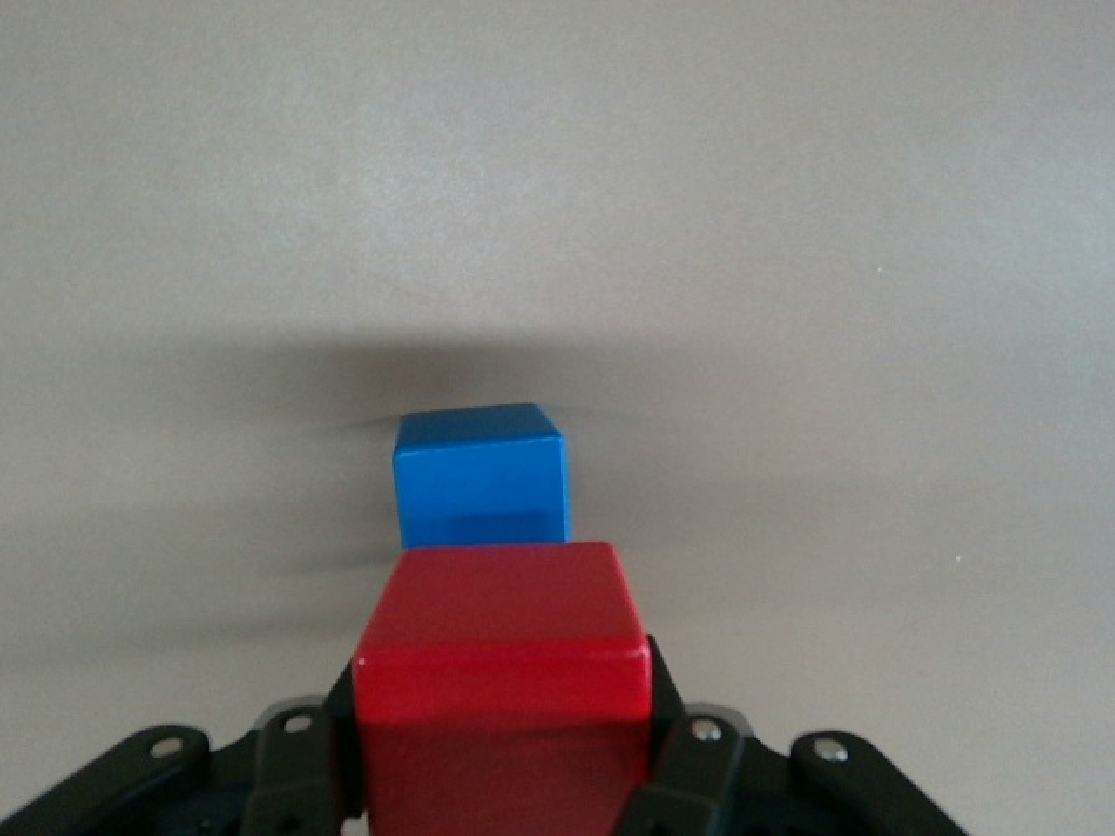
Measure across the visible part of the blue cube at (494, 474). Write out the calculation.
Physical size ≈ 4.9 cm
Edge pixels: (394, 478), (567, 472)
Size in pixels = √((567 - 394)² + (478 - 472)²) = 173 px
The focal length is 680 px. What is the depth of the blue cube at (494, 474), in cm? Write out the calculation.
Distance = focal length × physical size / size in pixels = 680 × 4.9 / 173 = 19.3 cm
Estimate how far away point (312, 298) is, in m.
0.221
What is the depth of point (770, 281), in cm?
24.8
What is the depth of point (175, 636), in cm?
23.6
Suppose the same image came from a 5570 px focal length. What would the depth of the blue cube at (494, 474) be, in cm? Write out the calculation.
Distance = focal length × physical size / size in pixels = 5570 × 4.9 / 173 = 157.8 cm
